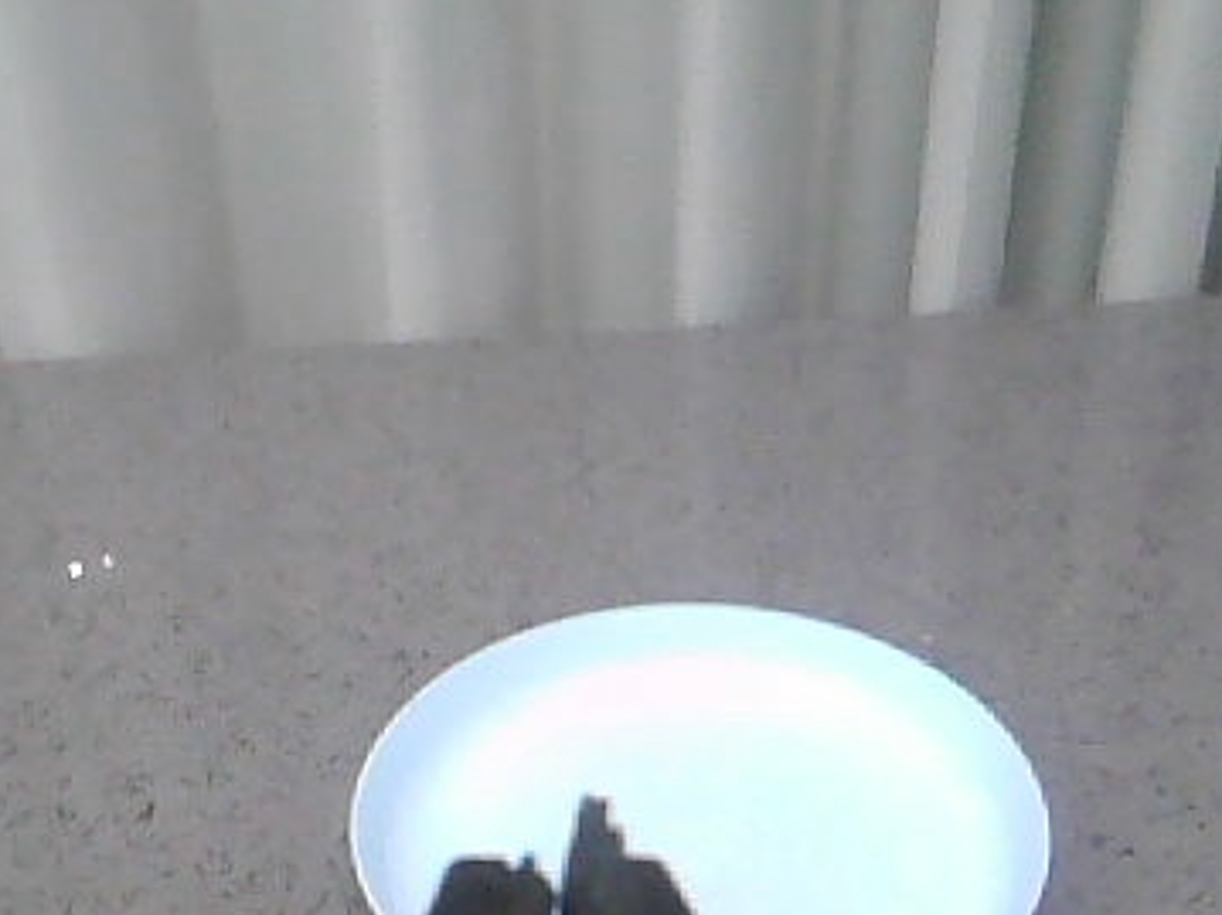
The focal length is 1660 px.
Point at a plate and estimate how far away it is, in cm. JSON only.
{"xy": [839, 807], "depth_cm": 47.3}
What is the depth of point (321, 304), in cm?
74.9
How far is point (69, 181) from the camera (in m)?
0.701
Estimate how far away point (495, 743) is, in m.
0.496
